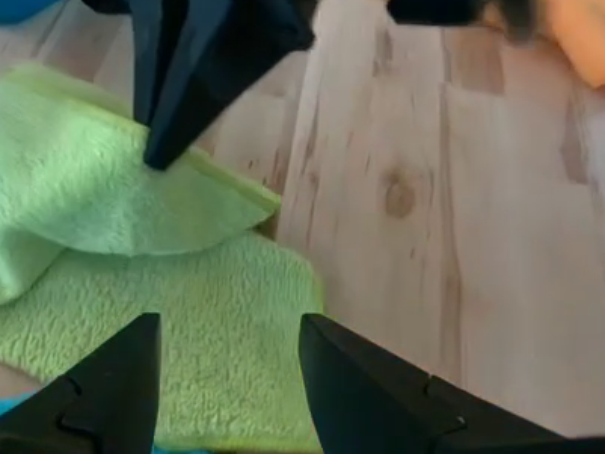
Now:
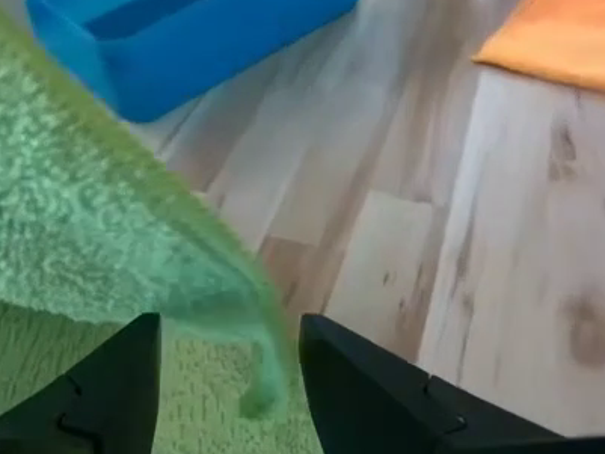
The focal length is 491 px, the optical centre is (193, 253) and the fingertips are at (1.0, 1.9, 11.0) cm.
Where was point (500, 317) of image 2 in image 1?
[337, 188]
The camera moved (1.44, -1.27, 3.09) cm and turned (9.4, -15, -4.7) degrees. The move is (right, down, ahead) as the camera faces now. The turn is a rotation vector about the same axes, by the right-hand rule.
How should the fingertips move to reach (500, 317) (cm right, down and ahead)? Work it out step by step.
Match in image 1: (337, 188)
Lens distortion: small
With the camera's turn undone = (337, 188) rotated by (-9.4, 15, 4.7) degrees = (493, 285)
Parallax in y = 285 − 317 = -32 px
Pixels from centre = 285 − 253 = 32 px
Depth = (focal length × move down − pixels from centre × move ahead) / parallax = (491 × (-1.27) − 32 × 3.09) / (-32) = (-623.57 − 98.88) / (-32) = -722.45 / (-32) = 22.6 cm
Right of the camera ≈ 14.3 cm
Down from the camera ≈ 3.0 cm
Offset = (right, down, depth) − fingertips = (14.3, 3.0, 22.6) − (1.0, 1.9, 11.0) = (13.3, 1.1, 11.6) cm
Between the fingers? no
